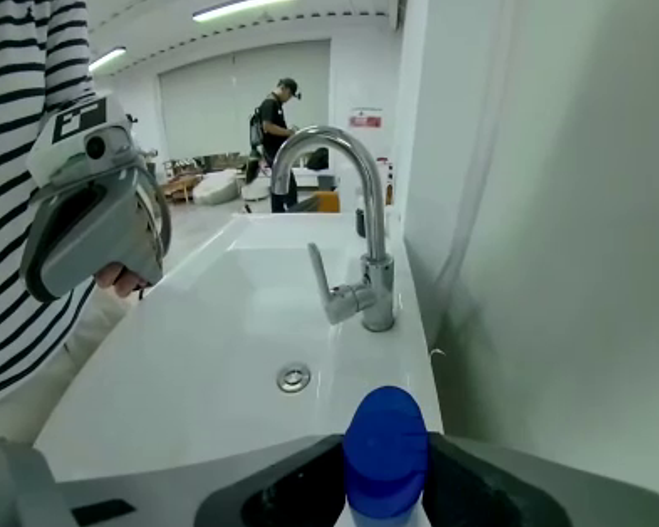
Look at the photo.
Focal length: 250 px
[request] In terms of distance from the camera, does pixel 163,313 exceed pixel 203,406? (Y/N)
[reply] Y.
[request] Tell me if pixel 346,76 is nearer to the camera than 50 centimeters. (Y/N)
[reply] N.
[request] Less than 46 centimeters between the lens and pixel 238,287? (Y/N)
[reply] N.
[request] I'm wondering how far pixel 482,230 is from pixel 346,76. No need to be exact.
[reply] Approx. 130 centimeters.
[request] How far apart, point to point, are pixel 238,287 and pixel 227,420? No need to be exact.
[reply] Approx. 35 centimeters.
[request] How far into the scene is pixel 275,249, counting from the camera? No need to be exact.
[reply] Approx. 67 centimeters.
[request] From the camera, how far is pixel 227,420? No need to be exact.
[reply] Approx. 38 centimeters.
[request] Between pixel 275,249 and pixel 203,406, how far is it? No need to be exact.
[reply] Approx. 40 centimeters.
